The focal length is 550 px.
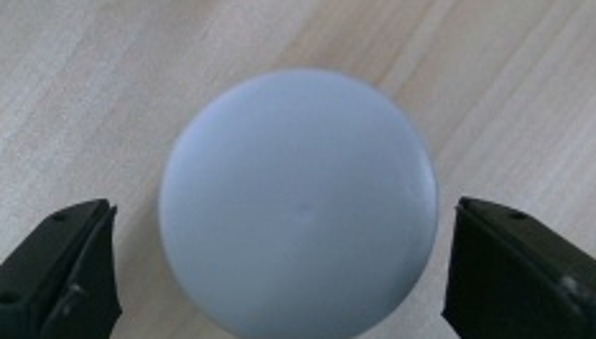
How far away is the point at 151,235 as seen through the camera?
128mm

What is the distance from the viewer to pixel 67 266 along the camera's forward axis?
7.5 cm

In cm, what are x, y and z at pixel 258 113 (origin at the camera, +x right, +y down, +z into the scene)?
(-0.6, -0.8, 8.2)

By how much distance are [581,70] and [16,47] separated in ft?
0.455

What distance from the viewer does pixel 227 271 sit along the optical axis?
80 mm

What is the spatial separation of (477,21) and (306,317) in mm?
95

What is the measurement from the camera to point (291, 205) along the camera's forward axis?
8.2cm

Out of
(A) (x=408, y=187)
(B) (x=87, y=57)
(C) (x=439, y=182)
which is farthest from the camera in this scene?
(C) (x=439, y=182)

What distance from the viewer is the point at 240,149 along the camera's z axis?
0.267 ft

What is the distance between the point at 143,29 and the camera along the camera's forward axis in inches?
4.95

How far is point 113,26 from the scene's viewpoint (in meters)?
0.124

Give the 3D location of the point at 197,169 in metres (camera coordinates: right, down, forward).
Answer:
(-0.015, 0.000, 0.080)

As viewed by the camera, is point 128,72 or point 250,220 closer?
point 250,220

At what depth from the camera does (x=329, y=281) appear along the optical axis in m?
0.083

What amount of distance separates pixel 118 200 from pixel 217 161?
55 millimetres

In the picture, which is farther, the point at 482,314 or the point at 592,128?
the point at 592,128

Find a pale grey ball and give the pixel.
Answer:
[299,207]
